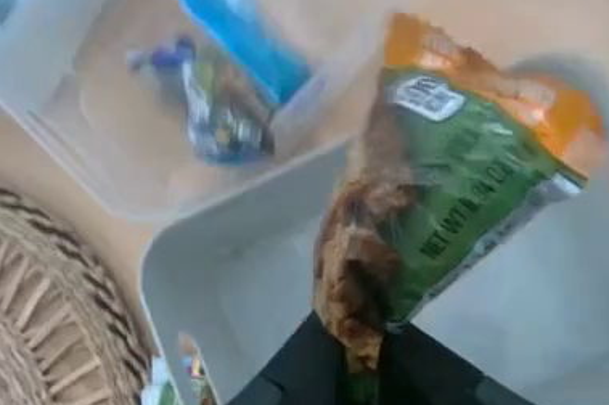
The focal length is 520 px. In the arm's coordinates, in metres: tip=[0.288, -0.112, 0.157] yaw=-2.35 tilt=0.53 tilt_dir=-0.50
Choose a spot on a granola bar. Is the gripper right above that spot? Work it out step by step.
Granola bar: pixel (452, 171)
Where the gripper would land: (356, 337)
Gap right in the image ~ 0.018 m
Gap up in the image ~ 0.026 m
Image right, in the arm's axes = (cos(yaw), sin(yaw)) = (cos(-2.35), sin(-2.35)) = (-0.703, -0.711)
Image up, in the arm's axes = (-sin(yaw), cos(yaw)) = (0.711, -0.703)
Move = gap right * image right + gap up * image up = 0.018 * (-0.703, -0.711) + 0.026 * (0.711, -0.703) = (0.006, -0.031) m
Target = tip + move = (0.288, -0.112) + (0.006, -0.031) = (0.294, -0.143) m
Distance to move = sqrt(0.006**2 + (-0.031)**2) = 0.032 m
Lined up (within 0.02 m)? 0.032 >= 0.02, so no
